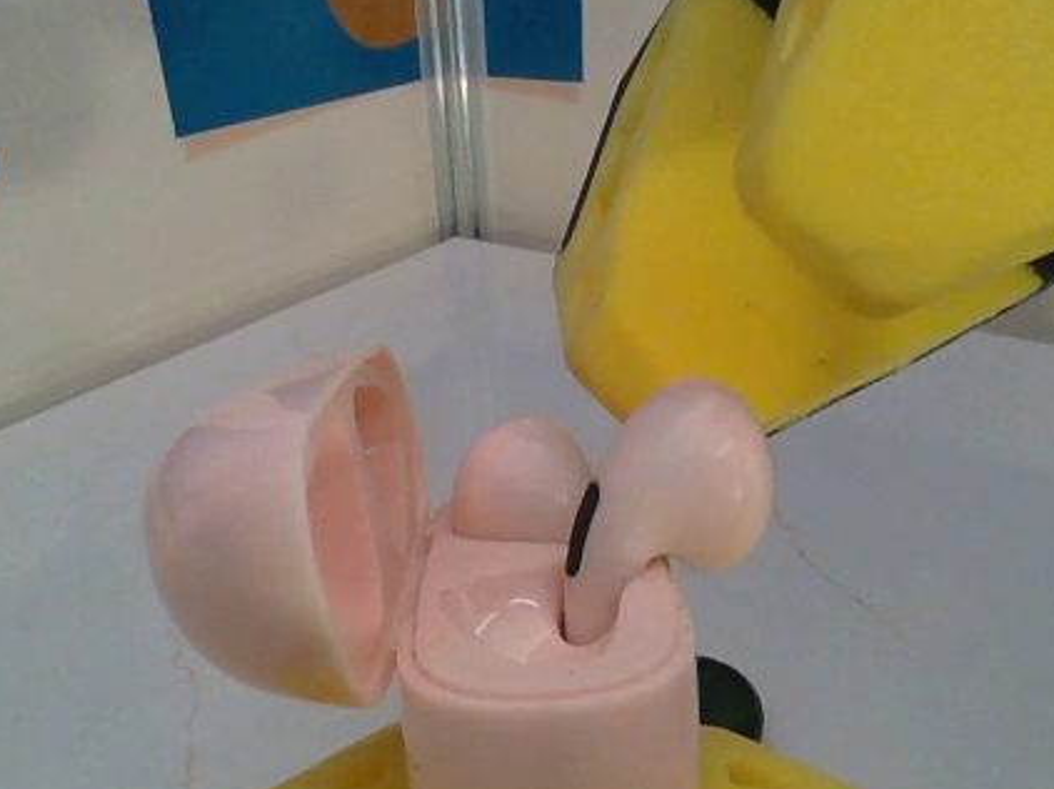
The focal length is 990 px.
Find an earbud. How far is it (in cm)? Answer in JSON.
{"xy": [680, 488], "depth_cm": 7.2}
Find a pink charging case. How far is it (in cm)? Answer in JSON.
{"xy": [308, 565], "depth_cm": 6.2}
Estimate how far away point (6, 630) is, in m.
0.399
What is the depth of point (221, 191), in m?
0.688
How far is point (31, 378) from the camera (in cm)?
60.0
